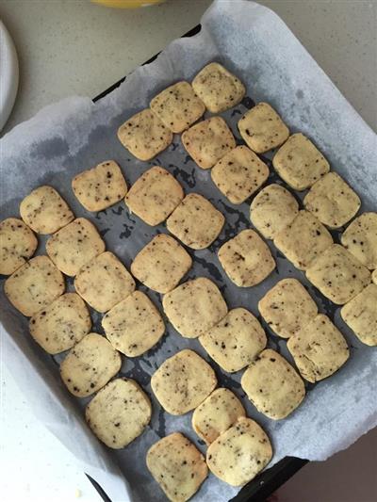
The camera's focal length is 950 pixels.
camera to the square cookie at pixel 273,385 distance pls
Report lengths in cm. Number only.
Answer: 69.7
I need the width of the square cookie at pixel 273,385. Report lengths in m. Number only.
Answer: 0.047
